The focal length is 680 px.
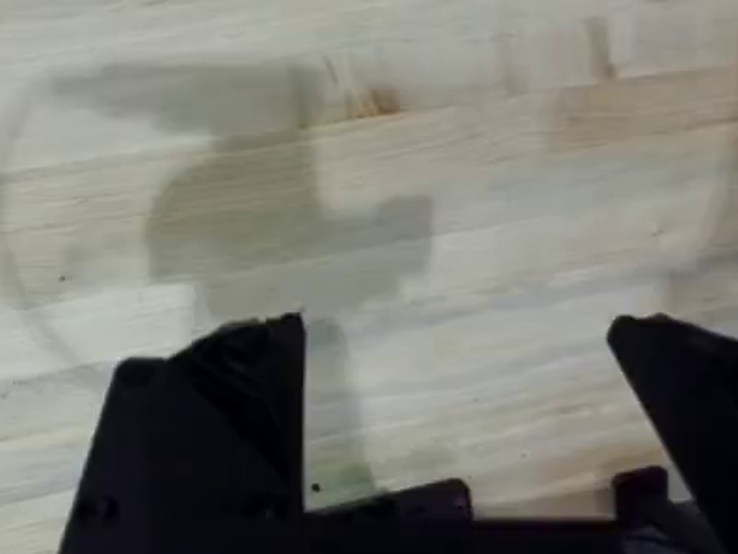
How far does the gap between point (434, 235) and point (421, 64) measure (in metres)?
0.121

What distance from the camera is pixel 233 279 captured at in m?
0.475

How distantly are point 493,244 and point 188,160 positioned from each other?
0.762 feet

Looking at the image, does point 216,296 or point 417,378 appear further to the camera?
point 417,378

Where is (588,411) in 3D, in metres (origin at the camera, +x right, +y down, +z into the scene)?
(0.176, 0.109, 0.568)

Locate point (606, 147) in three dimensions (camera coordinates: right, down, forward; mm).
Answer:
(177, -97, 528)

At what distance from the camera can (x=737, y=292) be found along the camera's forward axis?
0.581m

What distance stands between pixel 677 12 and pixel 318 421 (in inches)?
15.81

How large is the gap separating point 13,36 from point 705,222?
0.522 meters

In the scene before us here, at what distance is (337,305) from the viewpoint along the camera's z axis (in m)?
0.498

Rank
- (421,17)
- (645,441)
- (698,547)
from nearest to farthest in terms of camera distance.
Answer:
(421,17) → (698,547) → (645,441)

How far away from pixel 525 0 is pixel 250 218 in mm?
247

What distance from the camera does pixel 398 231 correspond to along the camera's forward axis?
1.637ft

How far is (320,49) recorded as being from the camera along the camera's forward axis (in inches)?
18.15

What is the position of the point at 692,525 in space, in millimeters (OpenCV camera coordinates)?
(243, 188, 535)

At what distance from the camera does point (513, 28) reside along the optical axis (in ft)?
1.616

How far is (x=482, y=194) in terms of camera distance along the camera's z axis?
51.0 cm

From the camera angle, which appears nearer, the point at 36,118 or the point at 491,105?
the point at 36,118

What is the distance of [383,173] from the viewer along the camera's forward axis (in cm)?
48.8

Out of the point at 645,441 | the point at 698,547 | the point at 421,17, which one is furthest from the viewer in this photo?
the point at 645,441

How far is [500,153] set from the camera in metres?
0.507

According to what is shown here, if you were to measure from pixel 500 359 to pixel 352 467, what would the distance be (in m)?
0.143

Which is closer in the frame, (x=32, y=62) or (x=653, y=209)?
(x=32, y=62)
